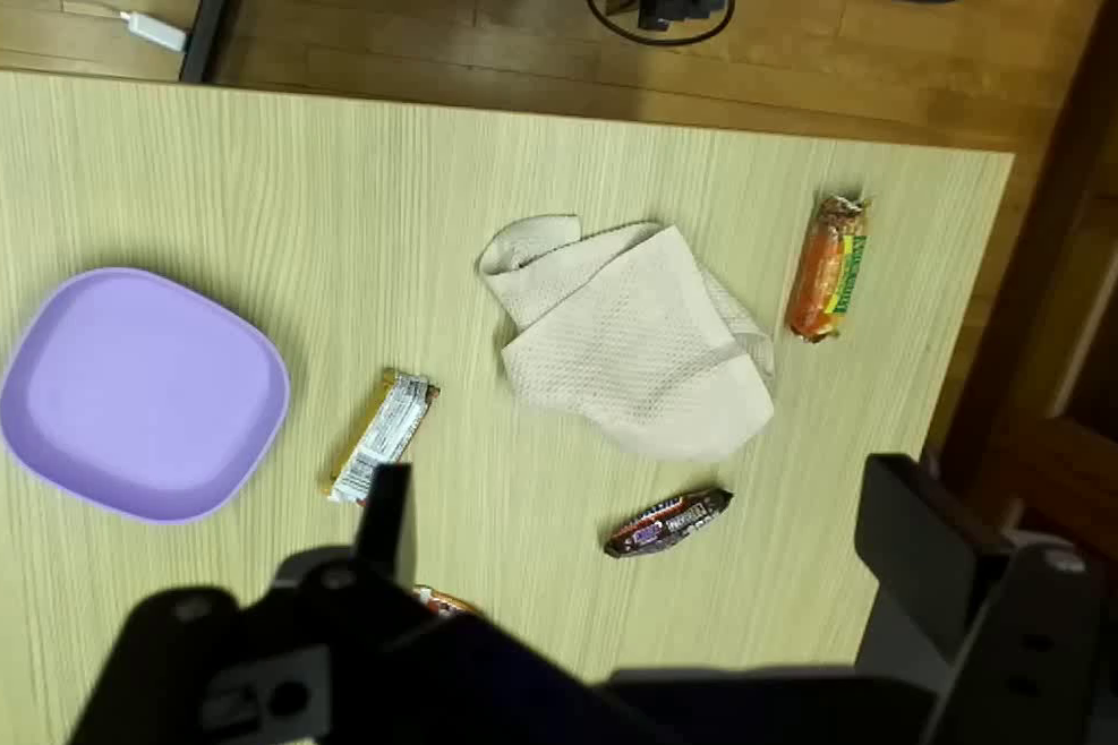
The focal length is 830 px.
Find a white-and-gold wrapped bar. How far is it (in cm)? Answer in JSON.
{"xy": [384, 437], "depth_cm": 65.6}
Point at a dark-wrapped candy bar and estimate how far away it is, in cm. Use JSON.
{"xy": [667, 521], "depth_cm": 75.9}
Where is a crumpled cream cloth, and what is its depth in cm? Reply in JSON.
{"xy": [633, 340], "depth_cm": 67.5}
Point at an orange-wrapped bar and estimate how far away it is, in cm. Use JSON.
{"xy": [829, 270], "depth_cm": 67.8}
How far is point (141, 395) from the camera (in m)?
0.628
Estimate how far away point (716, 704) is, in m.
0.090
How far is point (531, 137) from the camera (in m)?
0.615
